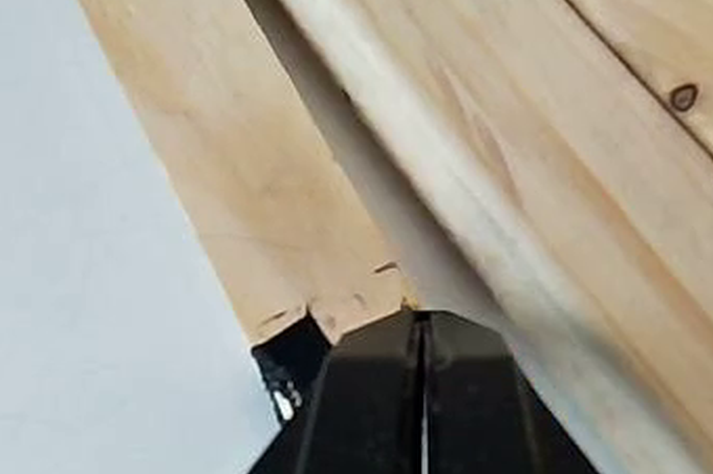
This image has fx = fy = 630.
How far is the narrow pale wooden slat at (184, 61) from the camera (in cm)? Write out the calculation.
Real span ≈ 2.7 cm
Opposite edges: (125, 91), (258, 25)
Apparent span = √((258 - 125)² + (91 - 25)²) = 148 px
Depth = focal length · real span / apparent span = 630 · 2.7 / 148 = 11.5 cm
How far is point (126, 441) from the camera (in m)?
0.117
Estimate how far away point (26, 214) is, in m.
0.130
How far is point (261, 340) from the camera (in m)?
0.098
